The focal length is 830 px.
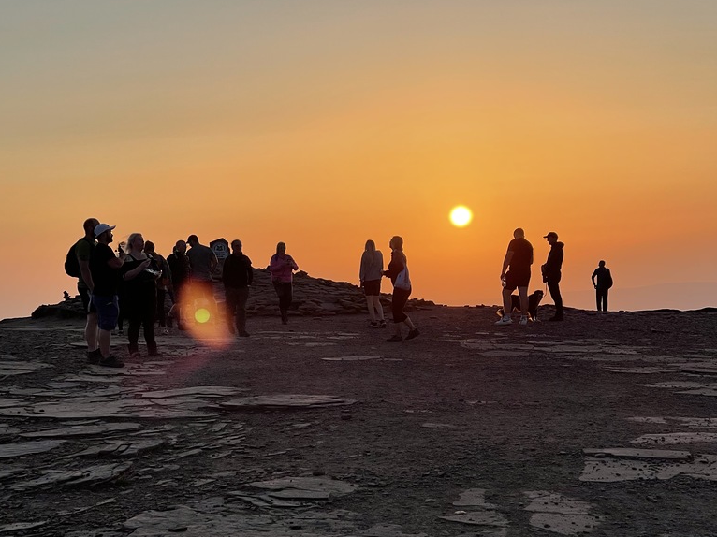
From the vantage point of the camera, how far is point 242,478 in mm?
6290

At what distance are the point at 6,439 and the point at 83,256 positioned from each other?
4.21 meters

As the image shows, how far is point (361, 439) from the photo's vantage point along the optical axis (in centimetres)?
753

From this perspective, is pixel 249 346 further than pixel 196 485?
Yes

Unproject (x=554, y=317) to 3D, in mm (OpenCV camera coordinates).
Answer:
(5003, 1257, 21134)

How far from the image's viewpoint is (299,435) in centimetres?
774

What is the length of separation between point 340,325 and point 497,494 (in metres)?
15.7

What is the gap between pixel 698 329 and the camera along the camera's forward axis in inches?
757

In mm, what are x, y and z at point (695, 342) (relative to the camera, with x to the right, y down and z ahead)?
(6817, 1507, 16760)

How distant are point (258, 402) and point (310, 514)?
382cm

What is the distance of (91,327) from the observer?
12.1 meters

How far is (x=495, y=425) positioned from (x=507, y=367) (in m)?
4.53

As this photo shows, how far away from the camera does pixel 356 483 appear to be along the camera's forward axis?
6112mm

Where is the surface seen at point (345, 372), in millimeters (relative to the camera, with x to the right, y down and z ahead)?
(-181, 1497, 11820)

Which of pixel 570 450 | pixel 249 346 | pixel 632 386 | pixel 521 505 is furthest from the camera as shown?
pixel 249 346

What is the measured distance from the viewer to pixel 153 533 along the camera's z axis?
5093mm

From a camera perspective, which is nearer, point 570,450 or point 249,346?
point 570,450

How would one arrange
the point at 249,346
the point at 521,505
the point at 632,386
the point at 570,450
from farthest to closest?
the point at 249,346, the point at 632,386, the point at 570,450, the point at 521,505

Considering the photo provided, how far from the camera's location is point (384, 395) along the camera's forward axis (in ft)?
32.6

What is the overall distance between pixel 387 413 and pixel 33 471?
3629 millimetres

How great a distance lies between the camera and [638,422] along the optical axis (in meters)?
8.42

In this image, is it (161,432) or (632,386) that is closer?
(161,432)

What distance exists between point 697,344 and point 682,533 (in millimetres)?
12363
